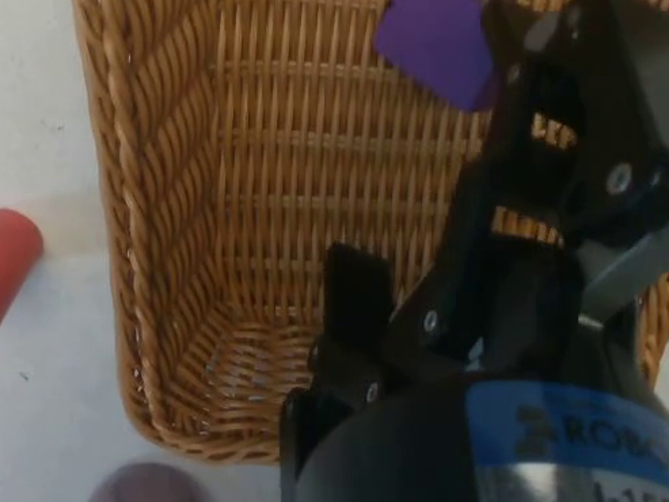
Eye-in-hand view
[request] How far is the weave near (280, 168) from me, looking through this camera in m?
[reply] About 0.307 m from the camera.
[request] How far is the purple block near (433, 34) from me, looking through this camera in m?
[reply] About 0.256 m from the camera.
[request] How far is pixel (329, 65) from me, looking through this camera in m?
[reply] About 0.286 m from the camera.
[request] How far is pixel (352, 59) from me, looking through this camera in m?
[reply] About 0.284 m from the camera.
